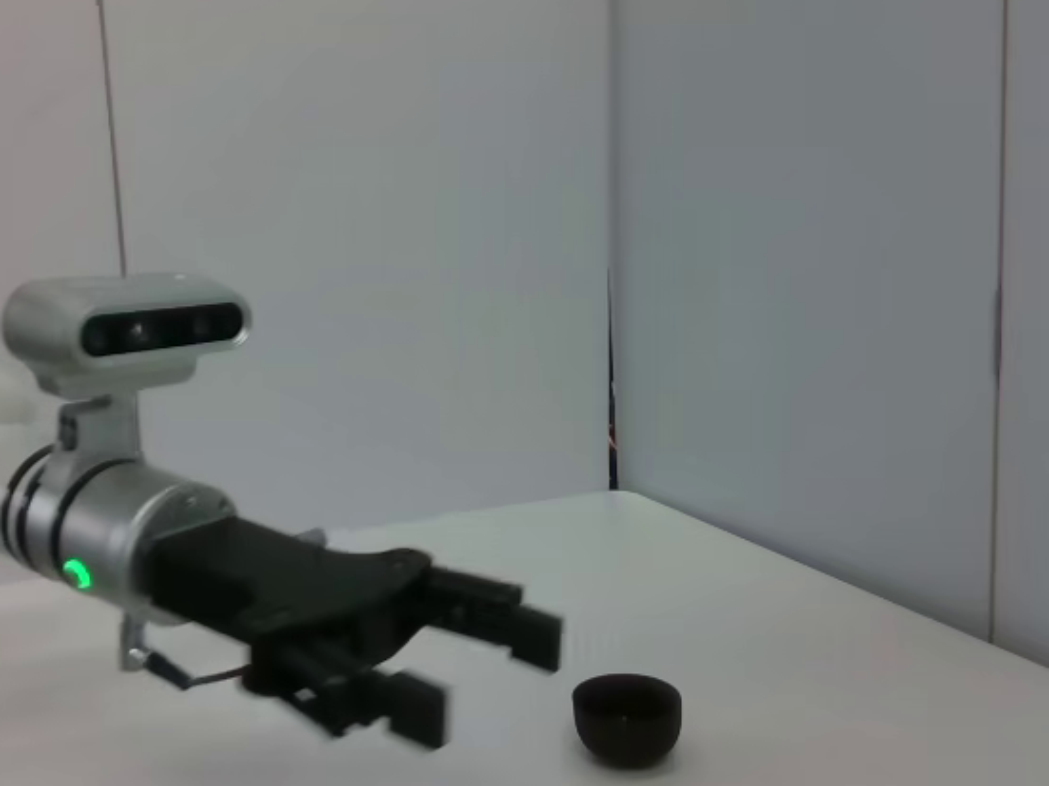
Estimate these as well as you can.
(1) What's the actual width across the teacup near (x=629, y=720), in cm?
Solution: Probably around 4.7 cm.
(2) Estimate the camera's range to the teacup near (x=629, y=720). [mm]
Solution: Its depth is about 510 mm.
